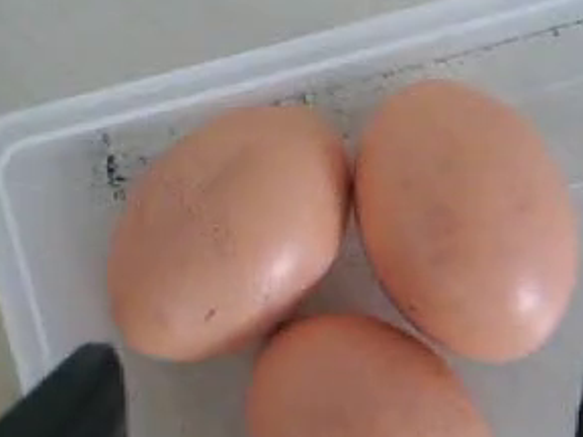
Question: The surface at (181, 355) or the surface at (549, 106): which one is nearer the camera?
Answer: The surface at (181, 355).

